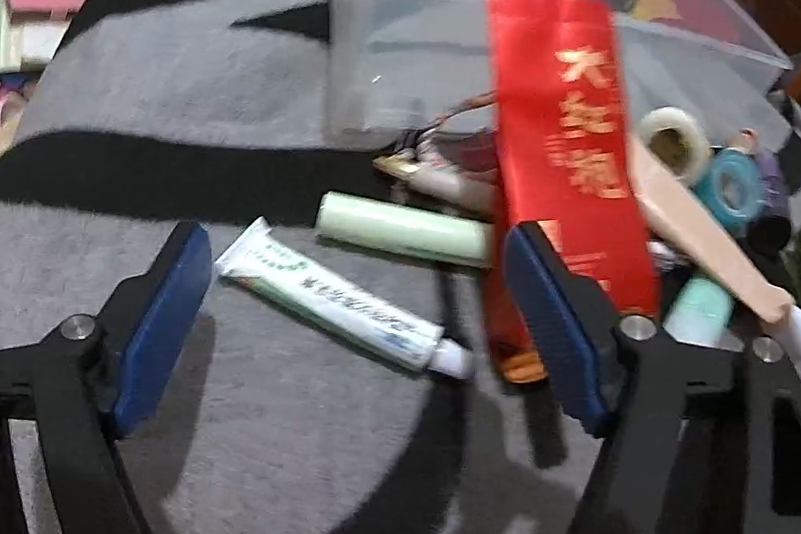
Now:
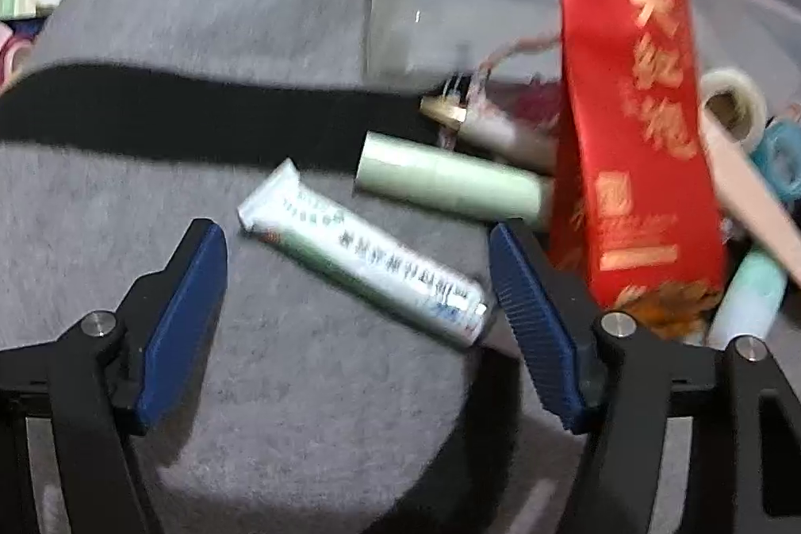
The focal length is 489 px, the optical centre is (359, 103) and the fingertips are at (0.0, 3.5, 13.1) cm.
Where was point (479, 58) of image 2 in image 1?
[431, 115]
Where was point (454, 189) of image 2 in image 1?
[404, 236]
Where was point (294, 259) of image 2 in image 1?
[266, 300]
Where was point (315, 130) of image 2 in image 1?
[281, 188]
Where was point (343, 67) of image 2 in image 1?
[307, 127]
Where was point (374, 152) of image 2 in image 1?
[333, 206]
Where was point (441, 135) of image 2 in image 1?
[394, 187]
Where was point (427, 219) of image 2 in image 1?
[382, 263]
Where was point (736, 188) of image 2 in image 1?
[675, 220]
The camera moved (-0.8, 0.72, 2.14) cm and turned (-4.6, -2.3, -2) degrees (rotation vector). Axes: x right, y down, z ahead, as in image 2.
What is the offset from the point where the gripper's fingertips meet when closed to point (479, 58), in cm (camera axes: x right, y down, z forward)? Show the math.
Match in image 1: (431, 115)
Lens distortion: too large to triangulate
Estimated depth ≈ 18.9 cm
Right of the camera = (x - centre x) * depth / focal length = (479 - 359) * 18.9 / 489 = 4.6 cm
Down from the camera = (y - centre y) * depth / focal length = (58 - 103) * 18.9 / 489 = -1.7 cm
From the fingertips = (right, down, depth) - fingertips = (4.6, -1.7, 18.9) - (0.0, 3.5, 13.1) = (4.6, -5.2, 5.8) cm
If I closed now, would that point be between the fingertips? no
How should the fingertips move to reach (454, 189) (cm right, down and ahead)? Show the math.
Match in image 1: (404, 236)
Lens distortion: small
With the camera's turn undone = (404, 236) rotated by (4.6, 2.3, 2) degrees = (419, 197)
Parallax in x = 419 - 454 = -35 px
Pixels from centre = 419 - 359 = 60 px
Depth = (focal length * move right - pixels from centre * move ahead) / parallax = (489 * (-0.8) - 60 * 2.14) / (-35) = (-391.2 - 128.4) / (-35) = -519.6 / (-35) = 14.8 cm
Right of the camera = (x - centre x) * depth / focal length = (454 - 359) * 14.8 / 489 = 2.9 cm
Down from the camera = (y - centre y) * depth / focal length = (189 - 103) * 14.8 / 489 = 2.6 cm
From the fingertips = (right, down, depth) - fingertips = (2.9, 2.6, 14.8) - (0.0, 3.5, 13.1) = (2.9, -0.9, 1.7) cm
If I closed now, would that point be between the fingertips? no
